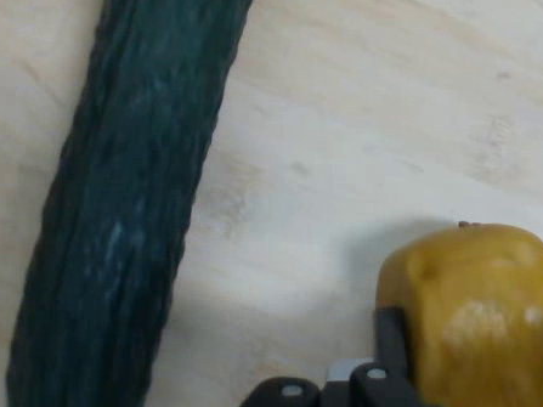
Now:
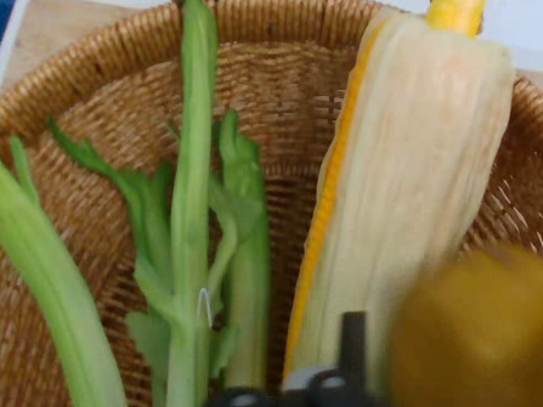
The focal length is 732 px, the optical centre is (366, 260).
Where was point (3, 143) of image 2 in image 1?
out of view
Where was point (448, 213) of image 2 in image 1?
out of view
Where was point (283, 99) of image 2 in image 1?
out of view
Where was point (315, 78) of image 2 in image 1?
out of view
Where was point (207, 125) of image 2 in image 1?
out of view
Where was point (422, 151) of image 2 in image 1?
out of view
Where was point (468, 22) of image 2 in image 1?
out of view
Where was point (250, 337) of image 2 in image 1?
out of view
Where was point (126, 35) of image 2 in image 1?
out of view
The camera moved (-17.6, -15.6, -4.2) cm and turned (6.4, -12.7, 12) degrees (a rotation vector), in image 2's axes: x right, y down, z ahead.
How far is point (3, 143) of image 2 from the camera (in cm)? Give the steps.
Same point in image 1: out of view, so can't triangulate
Estimated depth ≈ 26.3 cm
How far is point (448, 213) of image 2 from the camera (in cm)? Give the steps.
Same point in image 1: out of view, so can't triangulate
Estimated depth ≈ 22.9 cm
